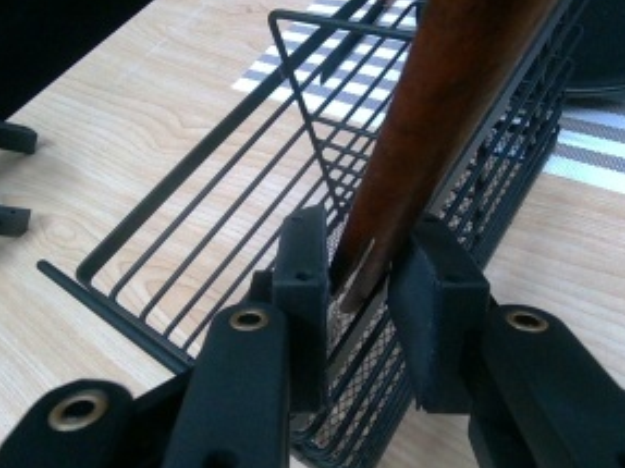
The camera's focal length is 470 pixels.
| camera proximity the spot at pixel <109, 251> vs the spot at pixel <151, 294> | spot at pixel <109, 251> |
| range the spot at pixel <33, 438> to the spot at pixel <151, 294> (centimeters) | 24.5 |
| the spot at pixel <619, 336> distance to camera (centimeters) | 21.5 |
| depth of the spot at pixel <77, 338> (centimeters) | 28.4 |
| camera-to-spot at pixel <168, 192> distance (centimeters) | 15.5 |
| 3D distance between the spot at pixel <168, 192> and the spot at pixel <109, 251> (centimeters) | 2.7 |
| the spot at pixel <33, 438> camera depth (centimeters) | 5.3 |
